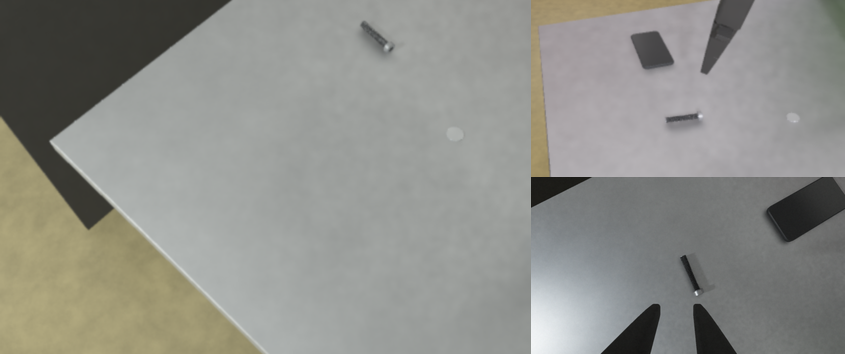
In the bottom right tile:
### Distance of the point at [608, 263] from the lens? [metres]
Roughly 0.279 metres from the viewpoint.

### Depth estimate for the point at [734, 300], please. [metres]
Roughly 0.287 metres from the viewpoint.

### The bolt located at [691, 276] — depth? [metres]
0.272 metres, roughly.

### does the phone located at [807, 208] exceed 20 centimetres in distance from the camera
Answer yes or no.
yes

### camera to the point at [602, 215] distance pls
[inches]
I'd estimate 11.4 inches.

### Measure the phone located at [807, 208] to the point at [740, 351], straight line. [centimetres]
I get 29.2 centimetres.

